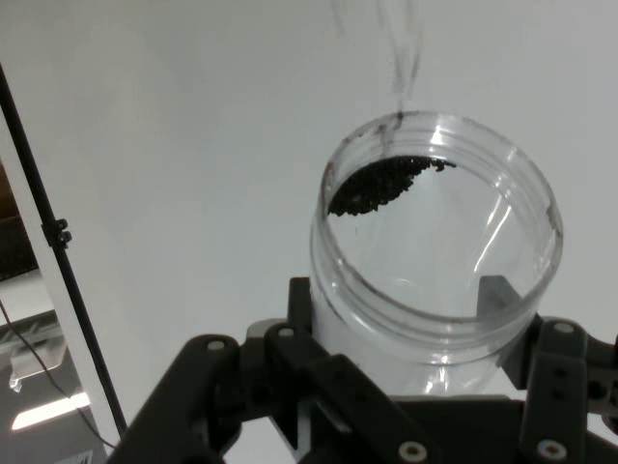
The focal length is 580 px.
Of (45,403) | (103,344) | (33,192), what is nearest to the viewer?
(33,192)

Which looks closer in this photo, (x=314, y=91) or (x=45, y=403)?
(x=314, y=91)

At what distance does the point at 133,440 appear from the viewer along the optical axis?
0.341ft

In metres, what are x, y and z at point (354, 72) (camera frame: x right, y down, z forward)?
(0.078, -0.275, 1.009)

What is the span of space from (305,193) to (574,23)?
0.491 m

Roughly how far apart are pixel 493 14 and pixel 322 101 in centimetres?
30.1

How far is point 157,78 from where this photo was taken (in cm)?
97.3

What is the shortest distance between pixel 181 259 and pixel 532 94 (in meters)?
0.644

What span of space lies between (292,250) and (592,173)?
50.6cm

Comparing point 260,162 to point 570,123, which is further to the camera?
point 260,162

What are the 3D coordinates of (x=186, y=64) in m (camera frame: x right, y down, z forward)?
(-0.203, -0.277, 0.973)

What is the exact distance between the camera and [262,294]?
1.070 m

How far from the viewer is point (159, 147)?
995 mm

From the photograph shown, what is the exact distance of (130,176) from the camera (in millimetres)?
1001

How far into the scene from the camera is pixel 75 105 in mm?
971

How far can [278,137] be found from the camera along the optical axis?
39.77 inches

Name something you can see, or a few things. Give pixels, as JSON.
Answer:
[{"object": "jar", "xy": [435, 279]}]

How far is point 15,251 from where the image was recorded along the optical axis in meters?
1.745
